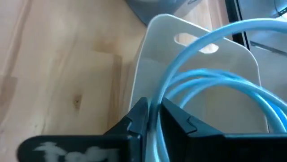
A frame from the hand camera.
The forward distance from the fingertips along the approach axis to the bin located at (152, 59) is 10.7 cm.
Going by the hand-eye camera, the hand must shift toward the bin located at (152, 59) up.
